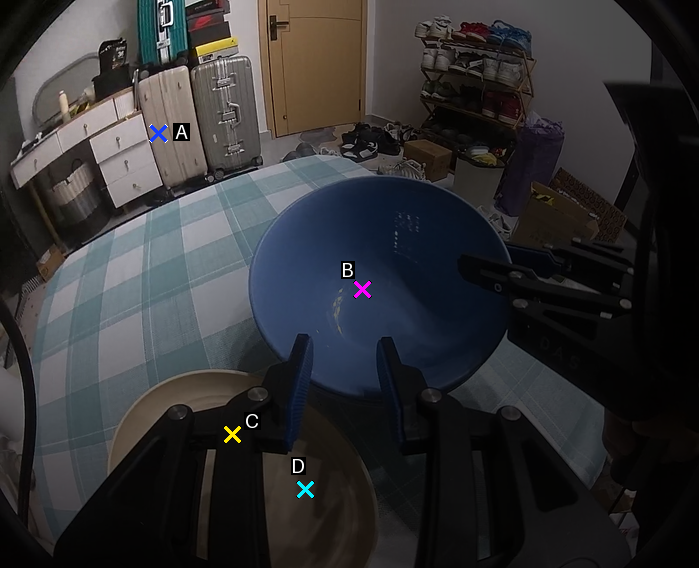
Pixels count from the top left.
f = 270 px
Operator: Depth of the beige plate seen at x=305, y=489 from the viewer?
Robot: 17 centimeters
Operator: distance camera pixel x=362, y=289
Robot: 23 centimeters
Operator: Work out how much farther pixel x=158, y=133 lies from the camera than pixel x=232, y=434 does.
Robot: 112 centimeters
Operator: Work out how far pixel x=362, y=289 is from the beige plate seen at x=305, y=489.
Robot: 18 centimeters
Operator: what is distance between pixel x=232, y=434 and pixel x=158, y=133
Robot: 179 centimeters
